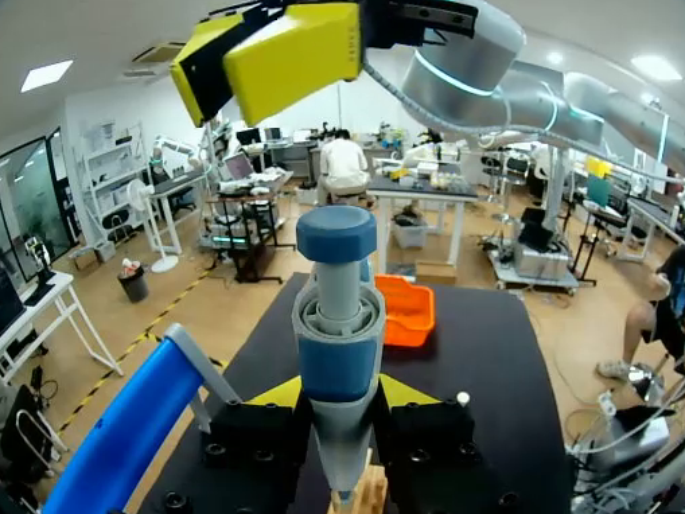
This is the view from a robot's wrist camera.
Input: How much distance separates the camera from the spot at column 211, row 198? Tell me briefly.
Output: 190 cm, roughly.
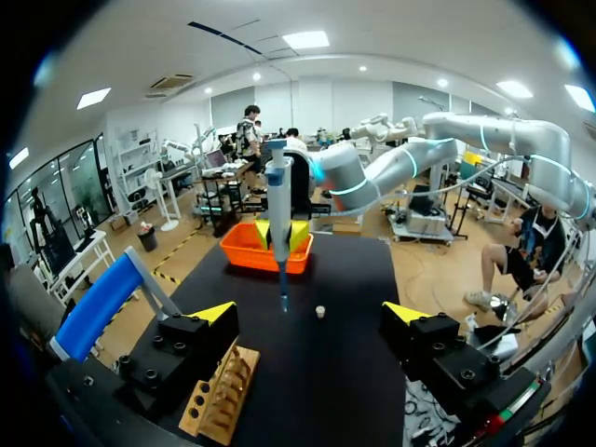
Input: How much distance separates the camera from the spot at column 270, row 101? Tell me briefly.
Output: 452 cm, roughly.
